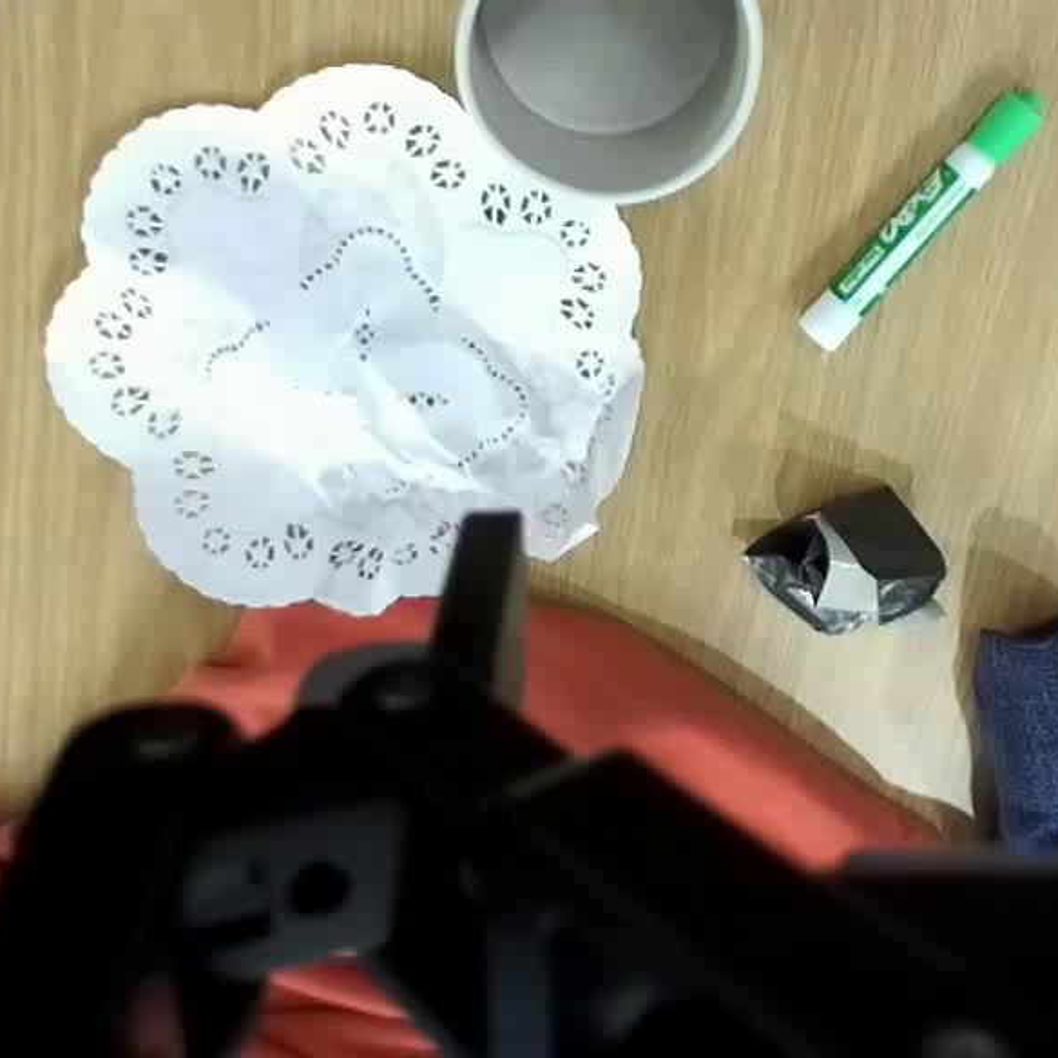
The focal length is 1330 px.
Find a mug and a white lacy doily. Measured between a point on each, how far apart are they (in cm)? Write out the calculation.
Mug: pixel (602, 35), depth ≈ 46.5 cm
White lacy doily: pixel (345, 354), depth ≈ 50.7 cm
Difference across the image ≈ 14.8 cm
Depth difference = 50.7 − 46.5 = 4.2 cm
Distance = √(difference across the image² + depth difference²) = √(14.8² + 4.2²) = 15.4 cm
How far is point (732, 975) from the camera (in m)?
0.077
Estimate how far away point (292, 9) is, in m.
0.469
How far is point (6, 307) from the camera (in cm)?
51.5
